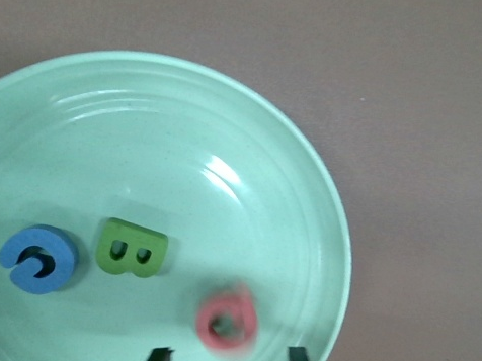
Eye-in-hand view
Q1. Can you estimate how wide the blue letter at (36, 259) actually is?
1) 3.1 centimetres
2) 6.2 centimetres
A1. 1

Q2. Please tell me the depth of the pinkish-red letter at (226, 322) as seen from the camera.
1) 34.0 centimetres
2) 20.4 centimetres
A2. 2

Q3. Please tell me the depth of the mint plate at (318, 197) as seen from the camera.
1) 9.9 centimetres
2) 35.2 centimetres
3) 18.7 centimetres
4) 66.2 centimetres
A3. 3

